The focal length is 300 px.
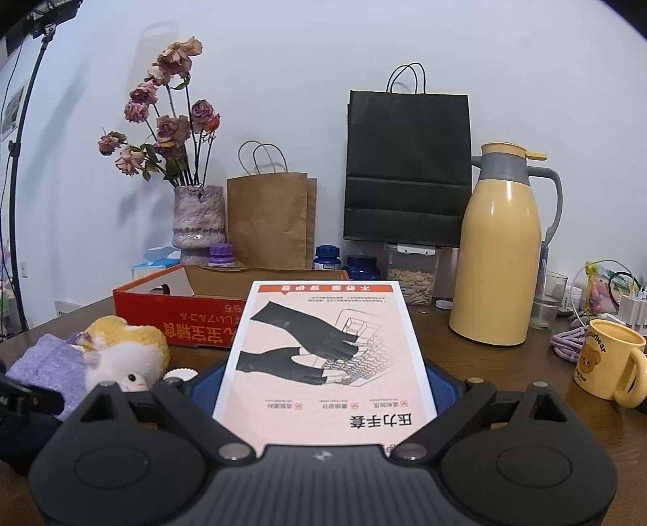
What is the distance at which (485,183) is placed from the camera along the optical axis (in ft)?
1.286

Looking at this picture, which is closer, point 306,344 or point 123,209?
point 306,344

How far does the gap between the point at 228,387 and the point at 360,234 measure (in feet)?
1.638

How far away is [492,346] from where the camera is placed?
403 mm

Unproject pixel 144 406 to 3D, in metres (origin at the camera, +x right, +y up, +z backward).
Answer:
(-0.054, -0.034, -0.074)

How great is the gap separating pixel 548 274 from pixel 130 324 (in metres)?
0.718

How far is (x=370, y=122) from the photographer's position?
21.13 inches

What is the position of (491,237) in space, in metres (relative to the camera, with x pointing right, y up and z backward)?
(0.241, 0.079, -0.381)

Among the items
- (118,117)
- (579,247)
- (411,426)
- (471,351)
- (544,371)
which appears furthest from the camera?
(118,117)

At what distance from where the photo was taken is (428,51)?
1.782 feet

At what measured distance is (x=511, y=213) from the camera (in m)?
0.362

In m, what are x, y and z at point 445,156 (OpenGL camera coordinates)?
(0.237, 0.266, -0.513)

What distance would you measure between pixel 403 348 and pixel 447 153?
20.58 inches

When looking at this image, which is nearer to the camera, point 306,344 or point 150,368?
point 306,344

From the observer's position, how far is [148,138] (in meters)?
0.713

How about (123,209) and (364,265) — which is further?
(123,209)

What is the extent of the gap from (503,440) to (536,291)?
55.0cm

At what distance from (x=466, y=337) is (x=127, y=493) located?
0.468 m

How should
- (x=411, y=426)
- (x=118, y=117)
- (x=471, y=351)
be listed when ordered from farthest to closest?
1. (x=118, y=117)
2. (x=471, y=351)
3. (x=411, y=426)

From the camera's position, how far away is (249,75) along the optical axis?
629 millimetres

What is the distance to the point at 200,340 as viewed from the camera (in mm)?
355

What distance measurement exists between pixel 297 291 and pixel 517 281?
1.187 feet

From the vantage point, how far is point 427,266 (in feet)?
1.916
